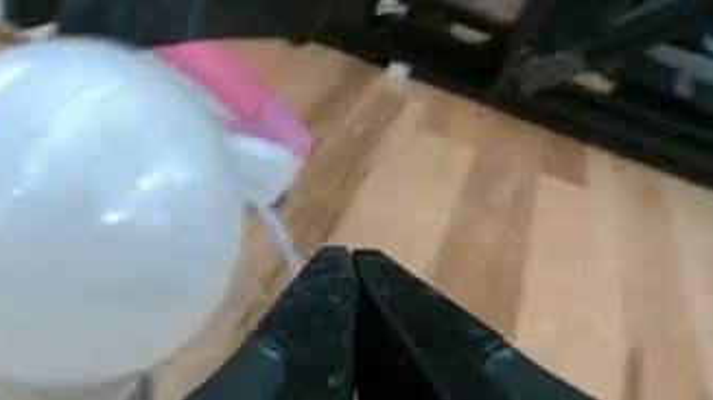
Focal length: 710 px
Which object has the greater depth, pixel column 36, row 71 or pixel column 604, row 309? Tell me briefly.
Pixel column 604, row 309 is deeper.
Could you figure out which of pixel column 86, row 350 and pixel column 239, row 77 is farther away? Tell me briefly.
Pixel column 239, row 77 is farther.
distance from camera to pixel column 681, row 274? Tell me briefly.
About 420mm.
What is the direct line distance between pixel column 604, row 309 and pixel column 86, row 350? Tell me briefly.
313mm or so.
Which one is closer to the lens, pixel column 274, row 116 or pixel column 29, row 123, in this image? Tell me briefly.
Pixel column 29, row 123, it seems.
